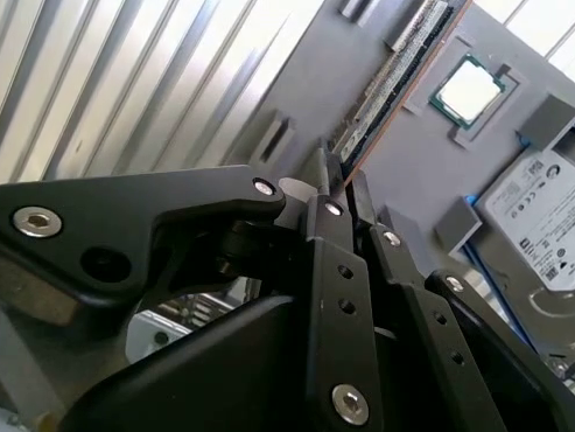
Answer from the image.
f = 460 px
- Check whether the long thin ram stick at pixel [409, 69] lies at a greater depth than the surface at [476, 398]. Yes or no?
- Yes.
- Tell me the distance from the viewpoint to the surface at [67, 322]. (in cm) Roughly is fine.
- 6 cm.
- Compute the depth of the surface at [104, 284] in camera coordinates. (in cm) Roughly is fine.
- 7 cm.
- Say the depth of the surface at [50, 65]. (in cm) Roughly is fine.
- 30 cm.
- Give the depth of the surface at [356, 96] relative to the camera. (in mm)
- 302 mm.
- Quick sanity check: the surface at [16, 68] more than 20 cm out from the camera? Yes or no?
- Yes.
